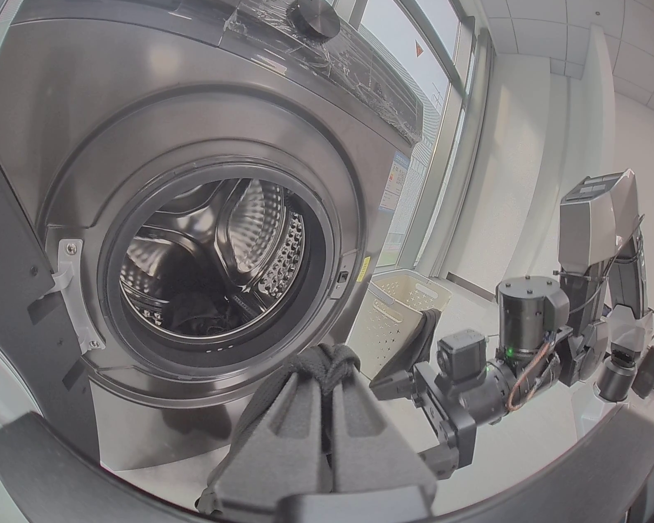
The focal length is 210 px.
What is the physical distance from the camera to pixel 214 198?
1.438 ft

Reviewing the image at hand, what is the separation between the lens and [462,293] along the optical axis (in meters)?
2.027

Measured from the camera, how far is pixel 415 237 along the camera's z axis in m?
2.013

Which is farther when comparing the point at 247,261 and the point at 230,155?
the point at 247,261

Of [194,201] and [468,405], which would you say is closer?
[468,405]

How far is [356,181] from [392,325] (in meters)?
0.512

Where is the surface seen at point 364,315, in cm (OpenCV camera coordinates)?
(13.0, 19.0, 74.0)

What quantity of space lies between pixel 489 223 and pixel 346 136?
239.0cm

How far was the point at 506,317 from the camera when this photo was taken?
154 millimetres

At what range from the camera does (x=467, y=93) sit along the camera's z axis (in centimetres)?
161.0

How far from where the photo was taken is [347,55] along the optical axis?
18.9cm

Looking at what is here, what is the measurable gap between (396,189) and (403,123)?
4.85 inches

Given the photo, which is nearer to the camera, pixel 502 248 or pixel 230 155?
pixel 230 155

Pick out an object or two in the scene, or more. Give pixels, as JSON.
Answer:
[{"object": "cloth", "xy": [327, 356]}]

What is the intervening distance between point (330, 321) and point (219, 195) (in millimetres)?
371

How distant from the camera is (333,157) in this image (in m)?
0.264

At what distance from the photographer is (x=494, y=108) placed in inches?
64.10

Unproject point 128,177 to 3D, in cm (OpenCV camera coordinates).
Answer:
(-16.7, -6.7, 13.0)
